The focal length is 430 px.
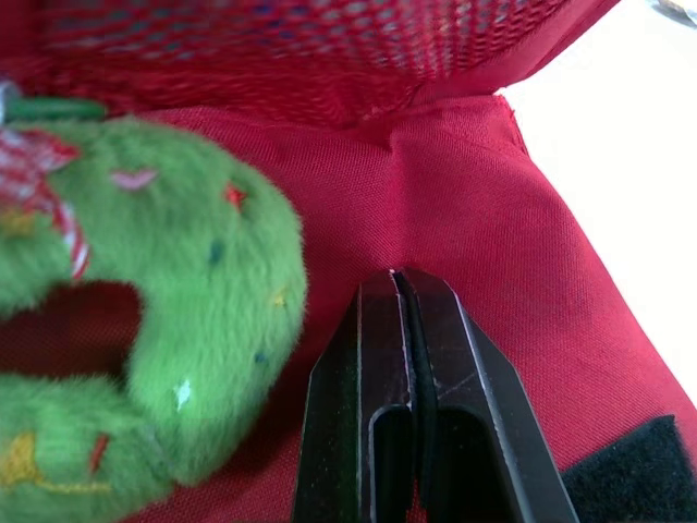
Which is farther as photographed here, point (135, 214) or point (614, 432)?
point (614, 432)

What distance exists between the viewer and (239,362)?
0.063 metres

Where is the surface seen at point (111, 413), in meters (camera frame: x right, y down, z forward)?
(-0.035, 0.022, 0.060)

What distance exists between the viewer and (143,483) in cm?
6.4

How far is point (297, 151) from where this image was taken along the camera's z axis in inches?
4.07

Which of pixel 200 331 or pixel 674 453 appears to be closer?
pixel 200 331

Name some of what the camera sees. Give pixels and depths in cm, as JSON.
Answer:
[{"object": "green toy", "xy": [173, 262], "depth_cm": 5.9}]

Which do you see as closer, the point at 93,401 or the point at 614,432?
the point at 93,401

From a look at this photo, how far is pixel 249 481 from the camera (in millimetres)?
74

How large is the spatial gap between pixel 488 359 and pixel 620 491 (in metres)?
0.042

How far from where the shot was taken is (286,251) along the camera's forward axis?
68 millimetres

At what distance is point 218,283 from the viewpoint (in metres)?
0.061

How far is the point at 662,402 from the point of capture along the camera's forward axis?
0.090 metres

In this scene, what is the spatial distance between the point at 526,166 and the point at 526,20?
0.037m

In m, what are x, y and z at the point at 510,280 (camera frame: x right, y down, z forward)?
(0.037, 0.004, 0.099)

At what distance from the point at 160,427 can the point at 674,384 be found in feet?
0.347

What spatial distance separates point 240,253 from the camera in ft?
0.203

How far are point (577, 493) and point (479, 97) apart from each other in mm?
107
